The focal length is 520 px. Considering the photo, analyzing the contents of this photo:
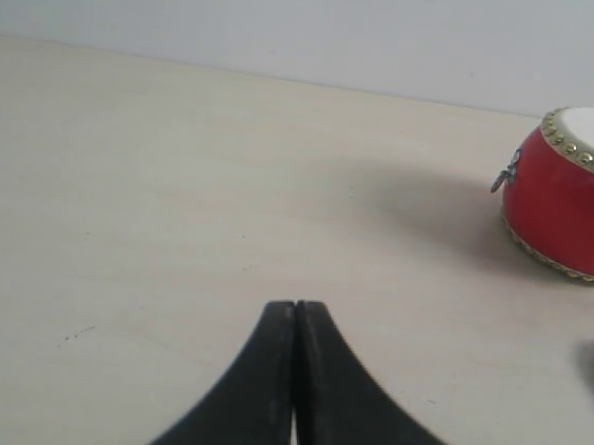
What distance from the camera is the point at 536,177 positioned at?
417 millimetres

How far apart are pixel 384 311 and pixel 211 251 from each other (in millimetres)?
136

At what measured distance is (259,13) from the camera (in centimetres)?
62.2

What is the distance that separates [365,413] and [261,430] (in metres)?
0.015

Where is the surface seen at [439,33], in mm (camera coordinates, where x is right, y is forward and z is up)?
(176, 633, 233)

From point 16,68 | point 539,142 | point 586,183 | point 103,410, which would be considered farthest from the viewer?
point 16,68

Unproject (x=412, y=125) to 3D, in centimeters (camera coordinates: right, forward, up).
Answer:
(13.9, 62.1, 11.7)

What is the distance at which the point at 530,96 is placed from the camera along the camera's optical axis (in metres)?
0.684

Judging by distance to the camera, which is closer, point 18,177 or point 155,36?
point 18,177

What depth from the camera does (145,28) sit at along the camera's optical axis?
0.638 m

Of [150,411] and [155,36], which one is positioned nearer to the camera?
[150,411]

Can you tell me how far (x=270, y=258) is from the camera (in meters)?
0.398

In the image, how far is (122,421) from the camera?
283 millimetres

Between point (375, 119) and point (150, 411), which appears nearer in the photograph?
point (150, 411)

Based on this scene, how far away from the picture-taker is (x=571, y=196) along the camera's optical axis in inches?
15.50

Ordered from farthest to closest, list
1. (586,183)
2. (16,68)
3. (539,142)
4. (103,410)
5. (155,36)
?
(155,36) → (16,68) → (539,142) → (586,183) → (103,410)

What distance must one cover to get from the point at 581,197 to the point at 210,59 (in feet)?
1.520

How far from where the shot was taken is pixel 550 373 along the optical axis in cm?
35.2

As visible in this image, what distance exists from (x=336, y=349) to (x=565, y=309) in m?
0.371

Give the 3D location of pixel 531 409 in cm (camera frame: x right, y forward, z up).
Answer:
(14.4, 32.8, -11.5)

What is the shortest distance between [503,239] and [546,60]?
1.038 ft

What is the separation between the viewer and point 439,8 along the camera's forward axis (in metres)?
0.615

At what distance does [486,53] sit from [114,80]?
17.90 inches
